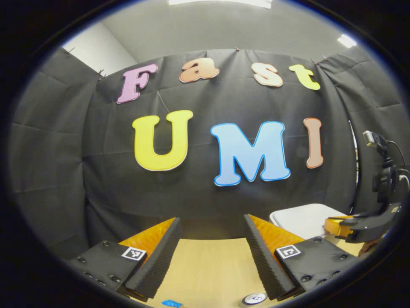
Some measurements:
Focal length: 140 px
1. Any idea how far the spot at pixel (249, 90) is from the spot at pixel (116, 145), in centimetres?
Approx. 83.5 cm.
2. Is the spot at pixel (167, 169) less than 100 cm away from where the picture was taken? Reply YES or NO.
YES.
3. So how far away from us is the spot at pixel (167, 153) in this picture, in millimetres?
Approx. 661 mm.
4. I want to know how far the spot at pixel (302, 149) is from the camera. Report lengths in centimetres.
Approx. 59.8 cm.
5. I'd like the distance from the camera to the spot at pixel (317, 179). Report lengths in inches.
Approx. 22.4 in.
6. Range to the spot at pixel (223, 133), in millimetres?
Approx. 642 mm.
